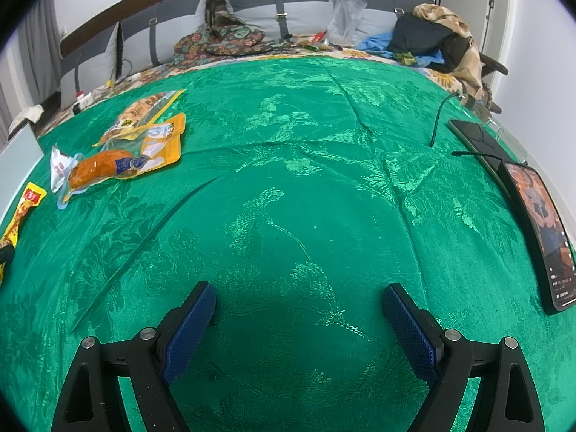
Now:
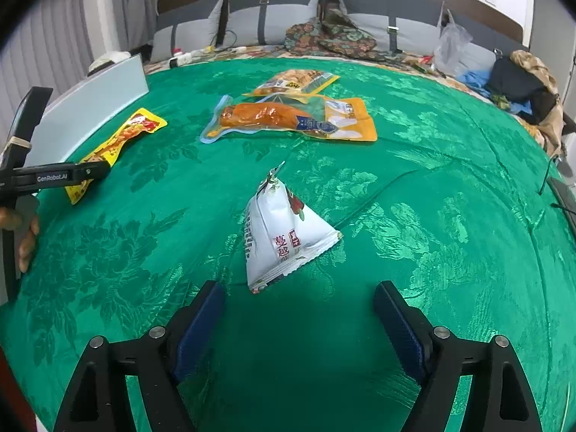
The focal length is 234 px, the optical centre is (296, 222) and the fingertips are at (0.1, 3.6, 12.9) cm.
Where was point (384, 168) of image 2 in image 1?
[178, 190]
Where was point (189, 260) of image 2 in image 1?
[49, 319]
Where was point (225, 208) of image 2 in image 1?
[63, 271]
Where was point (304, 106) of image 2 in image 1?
[131, 144]
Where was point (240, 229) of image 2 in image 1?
[69, 289]
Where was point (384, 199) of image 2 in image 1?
[168, 228]
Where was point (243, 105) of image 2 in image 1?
[84, 161]
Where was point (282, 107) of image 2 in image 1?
[108, 154]
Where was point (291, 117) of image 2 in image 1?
[111, 163]
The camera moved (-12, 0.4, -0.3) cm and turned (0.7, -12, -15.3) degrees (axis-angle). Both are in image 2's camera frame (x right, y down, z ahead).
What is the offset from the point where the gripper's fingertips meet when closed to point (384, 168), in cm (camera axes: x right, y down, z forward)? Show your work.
In image 1: (178, 190)
Lens distortion: too large to triangulate
Depth by eye ≈ 18.3 cm
Right of the camera ≈ 7.5 cm
Down from the camera ≈ -4.5 cm
Offset = (right, down, depth) - fingertips = (7.5, -4.5, 18.3) - (0.1, 3.6, 12.9) = (7.4, -8.1, 5.4) cm
Would closing now pinch that exact spot? no
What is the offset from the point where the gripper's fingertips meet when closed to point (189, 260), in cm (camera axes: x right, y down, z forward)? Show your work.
In image 1: (49, 319)
Lens distortion: too large to triangulate
Depth by eye ≈ 13.3 cm
Right of the camera ≈ -6.6 cm
Down from the camera ≈ 2.3 cm
Offset = (right, down, depth) - fingertips = (-6.6, 2.3, 13.3) - (0.1, 3.6, 12.9) = (-6.7, -1.3, 0.4) cm
Would closing now pinch that exact spot? no
